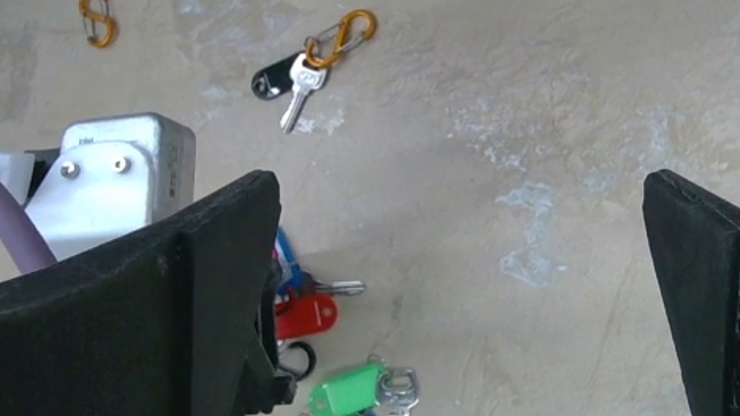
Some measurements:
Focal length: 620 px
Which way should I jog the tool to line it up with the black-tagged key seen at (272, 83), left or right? Confirmed: left.
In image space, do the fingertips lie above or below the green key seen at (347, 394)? In the image, the fingertips are above the green key seen at (347, 394).
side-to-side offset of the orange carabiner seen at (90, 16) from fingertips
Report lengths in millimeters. 283 millimeters left, approximately.
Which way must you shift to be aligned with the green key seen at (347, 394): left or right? Hmm, left.
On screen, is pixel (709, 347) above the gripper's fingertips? No.
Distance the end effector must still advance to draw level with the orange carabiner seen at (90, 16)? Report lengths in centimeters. 27 centimeters or so.
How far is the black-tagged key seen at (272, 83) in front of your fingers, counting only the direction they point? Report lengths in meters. Around 0.20 meters forward.
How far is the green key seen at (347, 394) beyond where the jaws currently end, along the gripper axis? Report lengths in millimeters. It's 17 millimeters.
